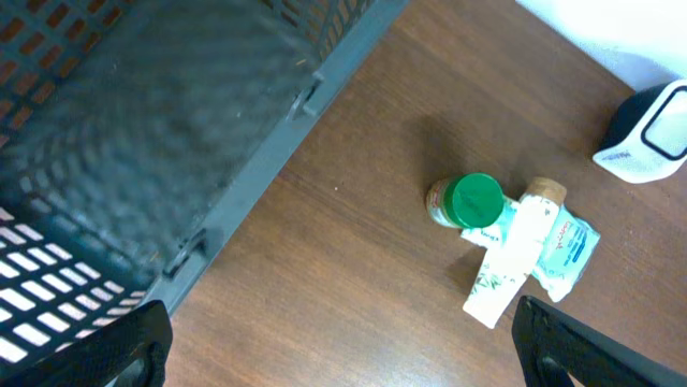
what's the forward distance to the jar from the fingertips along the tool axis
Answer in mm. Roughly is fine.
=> approx. 289 mm
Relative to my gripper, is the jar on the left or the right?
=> right
